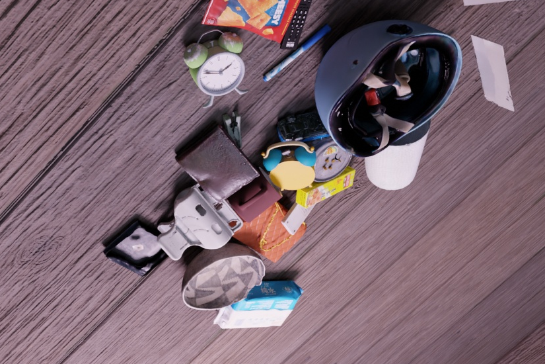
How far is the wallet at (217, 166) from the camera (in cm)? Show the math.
Endpoints: (194, 139), (237, 191)
Physical span ≈ 11.9 cm
Span in pixels = √((237 - 194)² + (191 - 139)²) = 67 px
Focal length ≈ 610 px
Distance = focal length · physical span / span in pixels = 610 · 11.9 / 67 = 108.3 cm
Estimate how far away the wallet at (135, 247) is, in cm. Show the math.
Endpoints: (114, 262), (149, 227)
Physical span ≈ 9.2 cm
Span in pixels = √((149 - 114)² + (262 - 227)²) = 49 px
Distance = focal length · physical span / span in pixels = 610 · 9.2 / 49 = 114.5 cm
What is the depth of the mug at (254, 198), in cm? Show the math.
Endpoints: (232, 208), (269, 180)
Physical span ≈ 8.9 cm
Span in pixels = √((269 - 232)² + (208 - 180)²) = 46 px
Distance = focal length · physical span / span in pixels = 610 · 8.9 / 46 = 118.0 cm
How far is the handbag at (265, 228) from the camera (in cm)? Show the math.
Endpoints: (287, 209), (254, 250)
Physical span ≈ 10.9 cm
Span in pixels = √((287 - 254)² + (250 - 209)²) = 53 px
Distance = focal length · physical span / span in pixels = 610 · 10.9 / 53 = 125.5 cm
